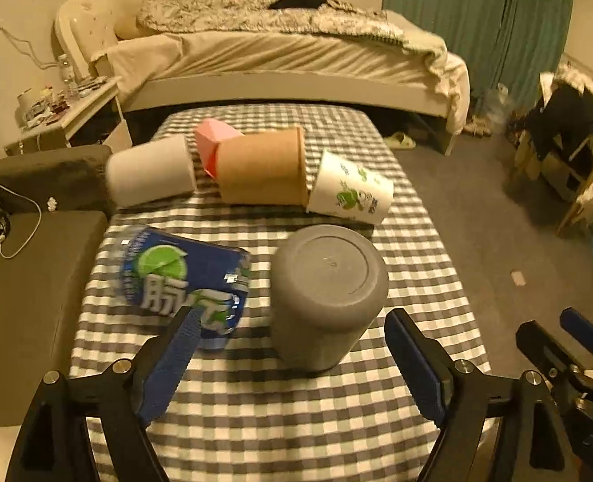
distance from the checked tablecloth at x=293, y=432 to the bed at x=284, y=54? In cm, please.
Answer:
Somewhere around 128.5 cm.
Which object lies further away from the lens, the brown paper cup at x=262, y=172 or the blue bottle at x=182, y=276?
Answer:
It would be the brown paper cup.
Which sits further from the lens, the grey cup at x=324, y=294 or the printed paper cup at x=351, y=192?
Answer:
The printed paper cup is more distant.
What's the z-distance of the checked tablecloth at x=293, y=432 from the camera? In cm, please.
Answer:
It's 16.7 cm away.
Work out which of the white cup at x=149, y=176 and the bed at x=284, y=54 is closer to the camera.
Answer:
The closer one is the white cup.
Depth to the spot at x=428, y=137, please. In cm, please.
Answer:
153.3 cm, roughly.
